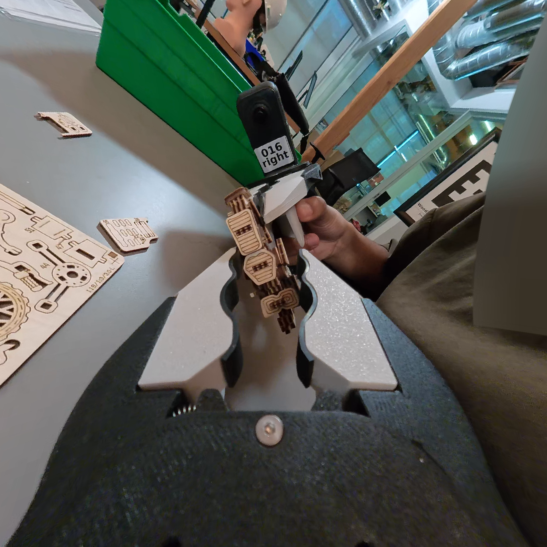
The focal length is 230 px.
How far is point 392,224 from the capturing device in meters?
2.942

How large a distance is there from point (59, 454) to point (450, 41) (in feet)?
14.403

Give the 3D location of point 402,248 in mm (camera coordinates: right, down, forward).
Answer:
(199, -38, 353)

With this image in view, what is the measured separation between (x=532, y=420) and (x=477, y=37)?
3831 millimetres

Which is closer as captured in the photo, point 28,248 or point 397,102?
point 28,248

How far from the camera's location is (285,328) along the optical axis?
0.136 metres

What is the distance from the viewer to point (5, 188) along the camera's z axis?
0.128 m

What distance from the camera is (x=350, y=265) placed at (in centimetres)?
34.4

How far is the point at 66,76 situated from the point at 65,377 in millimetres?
297

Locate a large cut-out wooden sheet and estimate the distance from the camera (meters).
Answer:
[44, 266], 0.120 meters

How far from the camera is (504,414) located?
13.2 centimetres

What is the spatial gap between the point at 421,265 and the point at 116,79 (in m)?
0.451

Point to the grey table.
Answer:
[74, 177]

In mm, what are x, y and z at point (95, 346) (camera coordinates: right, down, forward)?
(-91, 37, 117)

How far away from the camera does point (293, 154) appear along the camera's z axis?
268mm

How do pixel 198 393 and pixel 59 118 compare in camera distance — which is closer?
pixel 198 393

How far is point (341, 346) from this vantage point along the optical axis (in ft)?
0.242

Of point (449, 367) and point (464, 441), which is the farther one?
point (449, 367)

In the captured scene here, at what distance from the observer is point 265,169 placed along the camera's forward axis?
0.279m

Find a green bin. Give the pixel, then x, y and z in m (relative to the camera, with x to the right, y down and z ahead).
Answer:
[177, 74], at (-0.120, -0.249, 0.287)
